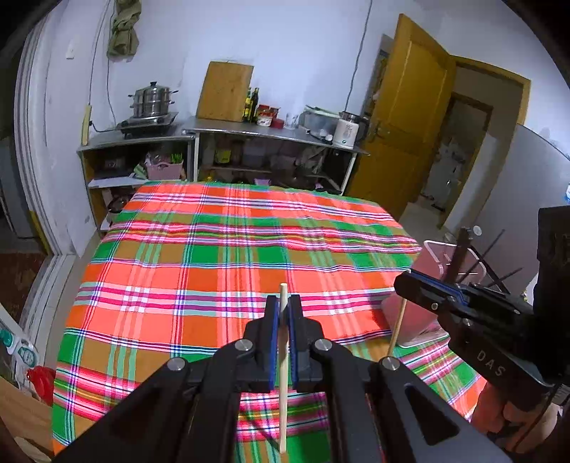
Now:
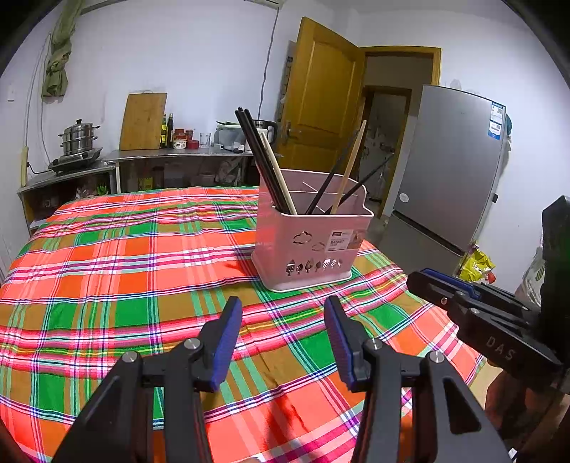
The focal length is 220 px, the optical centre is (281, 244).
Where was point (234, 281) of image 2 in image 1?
[373, 334]
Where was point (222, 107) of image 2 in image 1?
[311, 91]
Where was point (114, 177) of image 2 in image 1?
[192, 147]
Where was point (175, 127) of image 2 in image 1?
[260, 103]
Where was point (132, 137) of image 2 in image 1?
[212, 106]
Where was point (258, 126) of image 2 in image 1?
[350, 120]
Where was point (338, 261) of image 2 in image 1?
hidden
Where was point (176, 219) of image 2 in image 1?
[304, 244]
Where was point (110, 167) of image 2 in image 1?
[189, 137]
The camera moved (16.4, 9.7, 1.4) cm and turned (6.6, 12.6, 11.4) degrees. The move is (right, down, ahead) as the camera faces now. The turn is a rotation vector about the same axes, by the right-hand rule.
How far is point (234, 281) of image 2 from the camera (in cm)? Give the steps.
In image 1: (373, 334)
Lens distortion: too large to triangulate
Depth by eye ≈ 28.8 cm
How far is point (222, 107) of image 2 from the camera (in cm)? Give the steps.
In image 1: (311, 91)
Lens distortion: too large to triangulate
Depth by eye ≈ 145.1 cm
